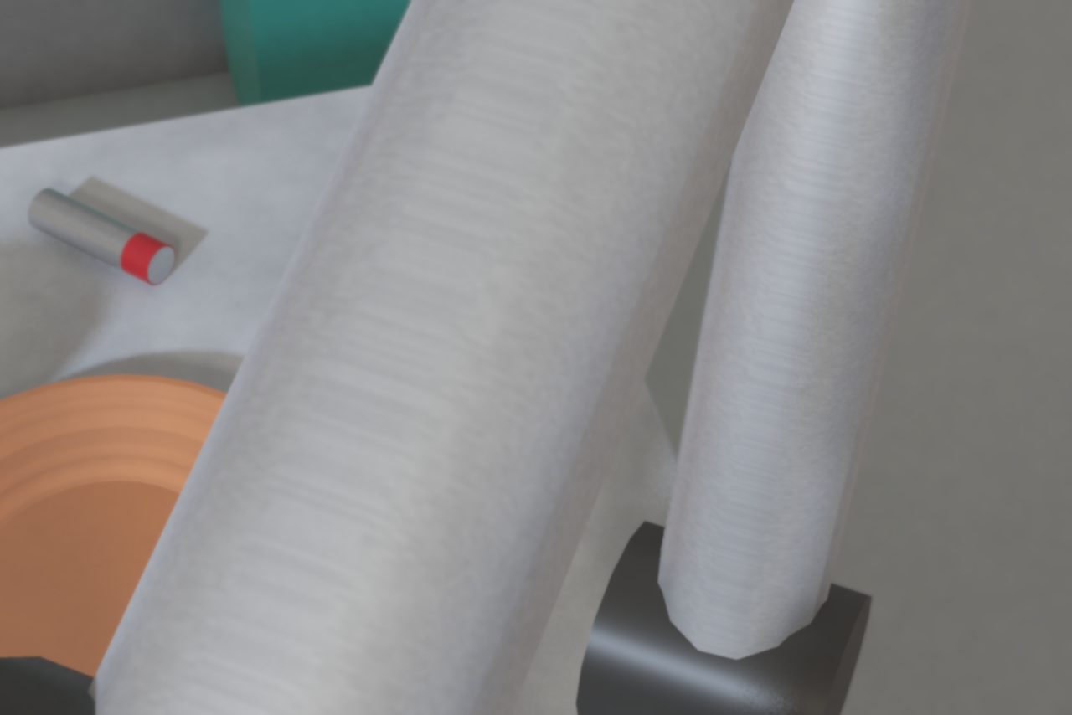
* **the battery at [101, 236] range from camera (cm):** 80.6
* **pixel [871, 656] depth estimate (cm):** 175.2
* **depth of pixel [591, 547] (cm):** 71.7
